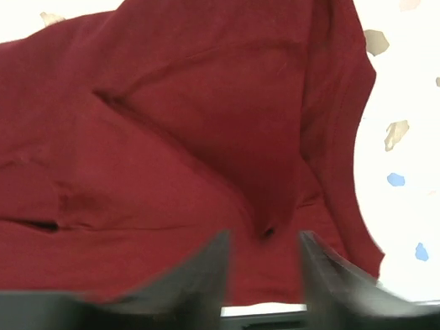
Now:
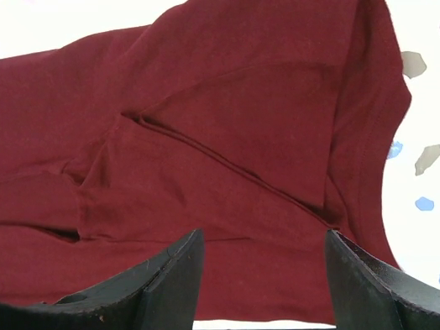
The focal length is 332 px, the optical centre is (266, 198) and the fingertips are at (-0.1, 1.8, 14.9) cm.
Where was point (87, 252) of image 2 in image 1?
[66, 243]
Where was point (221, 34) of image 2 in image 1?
[187, 14]
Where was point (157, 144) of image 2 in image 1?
[130, 129]
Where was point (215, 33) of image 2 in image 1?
[181, 13]
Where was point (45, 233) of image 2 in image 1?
[22, 226]
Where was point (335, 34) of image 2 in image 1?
[296, 10]
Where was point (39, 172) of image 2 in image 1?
[12, 162]
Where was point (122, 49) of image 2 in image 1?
[91, 33]
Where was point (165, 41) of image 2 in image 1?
[133, 22]
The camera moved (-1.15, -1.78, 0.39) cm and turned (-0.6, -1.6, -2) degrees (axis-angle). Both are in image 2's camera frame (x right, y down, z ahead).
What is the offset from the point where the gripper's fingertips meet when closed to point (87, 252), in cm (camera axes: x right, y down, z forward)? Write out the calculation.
In image 1: (66, 243)
Lens distortion: small
Without the rotation = (66, 243) rotated by (0.6, 1.6, 2) degrees = (77, 232)
Parallax in y = 232 − 252 = -20 px
Pixels from centre = 232 − 198 = 34 px
Depth = (focal length × move down − pixels from centre × move ahead) ÷ parallax = (332 × (-1.78) − 34 × 0.39) ÷ (-20) = (-590.96 − 13.26) ÷ (-20) = -604.22 ÷ (-20) = 30.2 cm
Right of the camera = (x − centre x) × depth ÷ focal length = (87 − 266) × 30.2 ÷ 332 = -16.3 cm
Down from the camera = (y − centre y) × depth ÷ focal length = (252 − 198) × 30.2 ÷ 332 = 4.9 cm
From the fingertips = (right, down, depth) − fingertips = (-16.3, 4.9, 30.2) − (-0.1, 1.8, 14.9) = (-16.2, 3.1, 15.3) cm
Between the fingers? no
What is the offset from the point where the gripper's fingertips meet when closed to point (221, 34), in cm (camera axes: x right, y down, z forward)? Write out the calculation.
In image 1: (187, 14)
Lens distortion: small
Without the rotation = (187, 14) rotated by (0.6, 1.6, 2) degrees = (203, 8)
Parallax in y = 8 − 34 = -26 px
Pixels from centre = 8 − 198 = -190 px
Depth = (focal length × move down − pixels from centre × move ahead) ÷ parallax = (332 × (-1.78) − (-190) × 0.39) ÷ (-26) = (-590.96 − (-74.1)) ÷ (-26) = -516.86 ÷ (-26) = 19.9 cm
Right of the camera = (x − centre x) × depth ÷ focal length = (221 − 266) × 19.9 ÷ 332 = -2.7 cm
Down from the camera = (y − centre y) × depth ÷ focal length = (34 − 198) × 19.9 ÷ 332 = -9.8 cm
From the fingertips = (right, down, depth) − fingertips = (-2.7, -9.8, 19.9) − (-0.1, 1.8, 14.9) = (-2.6, -11.6, 5.0) cm
Between the fingers? no
